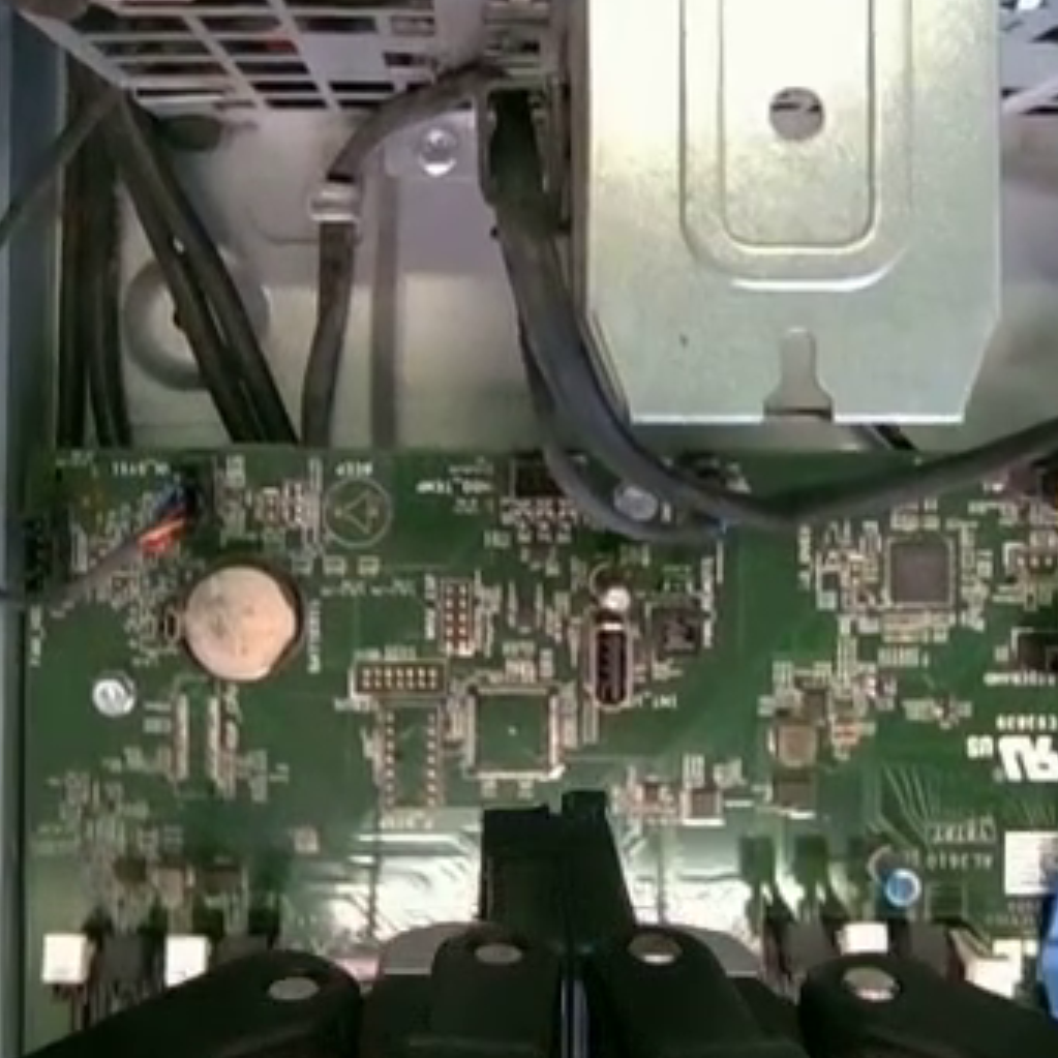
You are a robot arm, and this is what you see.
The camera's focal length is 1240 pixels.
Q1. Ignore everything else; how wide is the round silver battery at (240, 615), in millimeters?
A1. roughly 22 mm

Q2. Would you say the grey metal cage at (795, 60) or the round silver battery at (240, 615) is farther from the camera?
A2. I'd go with the round silver battery.

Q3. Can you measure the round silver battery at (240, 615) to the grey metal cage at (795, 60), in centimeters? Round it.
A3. It comes to 13 cm.

